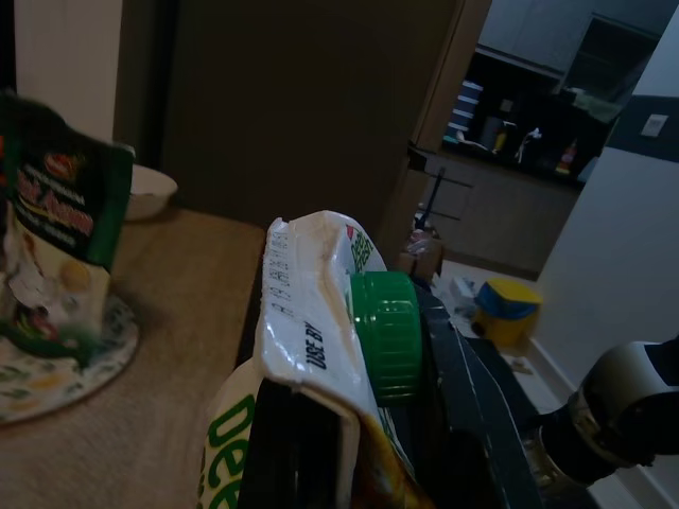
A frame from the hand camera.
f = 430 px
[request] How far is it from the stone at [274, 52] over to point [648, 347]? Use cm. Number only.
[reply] not in view
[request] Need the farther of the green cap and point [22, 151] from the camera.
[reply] point [22, 151]
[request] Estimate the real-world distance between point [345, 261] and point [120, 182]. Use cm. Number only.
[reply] 23.6
